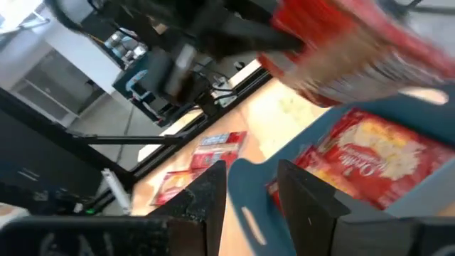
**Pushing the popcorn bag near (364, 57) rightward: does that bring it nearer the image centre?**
no

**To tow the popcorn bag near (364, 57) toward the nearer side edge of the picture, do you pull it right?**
yes

